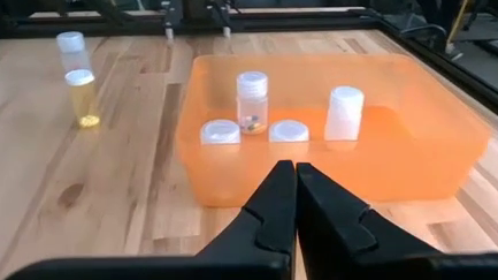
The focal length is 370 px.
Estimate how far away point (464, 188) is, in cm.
33.9
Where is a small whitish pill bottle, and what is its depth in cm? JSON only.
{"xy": [251, 80], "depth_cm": 37.5}
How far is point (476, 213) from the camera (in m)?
0.310
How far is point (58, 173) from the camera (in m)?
0.347
